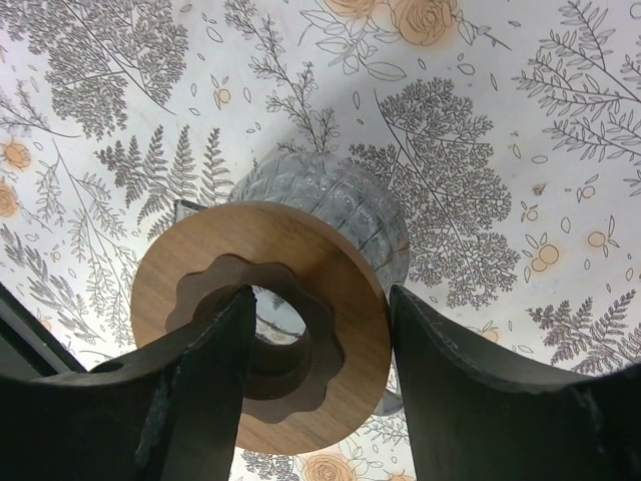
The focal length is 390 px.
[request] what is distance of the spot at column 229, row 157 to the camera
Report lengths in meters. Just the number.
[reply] 0.236
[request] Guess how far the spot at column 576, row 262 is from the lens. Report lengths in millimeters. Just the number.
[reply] 212
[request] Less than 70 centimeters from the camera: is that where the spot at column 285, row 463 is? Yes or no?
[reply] Yes
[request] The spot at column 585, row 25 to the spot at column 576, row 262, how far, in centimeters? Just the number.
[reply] 11.7
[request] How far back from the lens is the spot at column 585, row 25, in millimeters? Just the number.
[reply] 180
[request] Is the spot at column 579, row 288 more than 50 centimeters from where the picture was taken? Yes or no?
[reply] No
